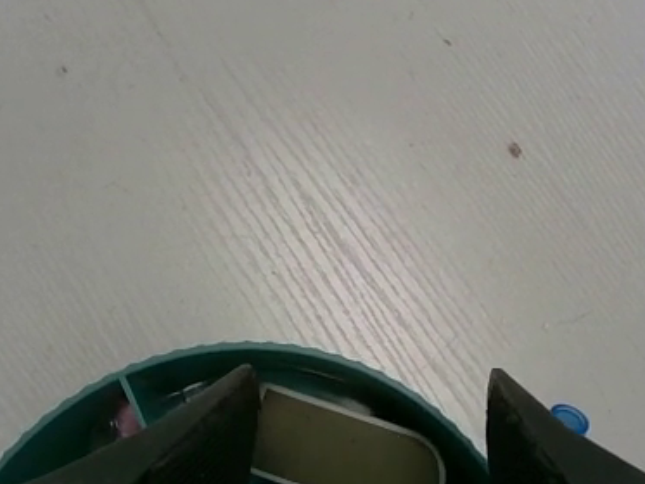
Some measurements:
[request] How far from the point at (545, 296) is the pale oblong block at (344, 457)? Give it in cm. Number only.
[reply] 13.8
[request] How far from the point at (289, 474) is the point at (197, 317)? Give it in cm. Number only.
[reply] 11.0
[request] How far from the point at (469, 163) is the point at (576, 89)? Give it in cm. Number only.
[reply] 6.1
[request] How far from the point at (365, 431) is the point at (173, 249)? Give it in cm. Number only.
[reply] 13.2
